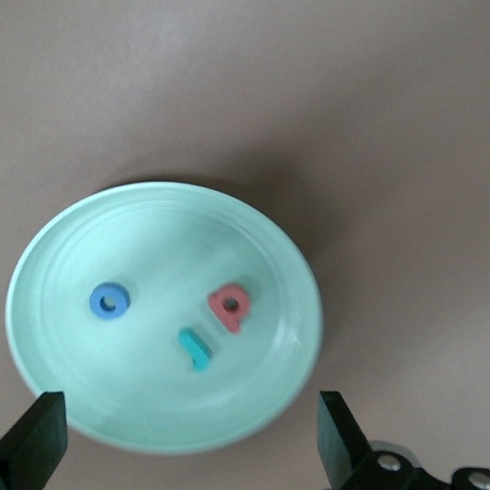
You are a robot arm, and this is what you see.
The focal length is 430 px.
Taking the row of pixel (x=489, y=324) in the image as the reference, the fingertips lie below it.
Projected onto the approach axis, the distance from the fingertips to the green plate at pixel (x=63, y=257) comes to 10.7 cm.
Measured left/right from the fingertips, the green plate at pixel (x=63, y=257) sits 8.8 cm left.
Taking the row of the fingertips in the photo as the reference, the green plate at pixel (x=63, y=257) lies above it.
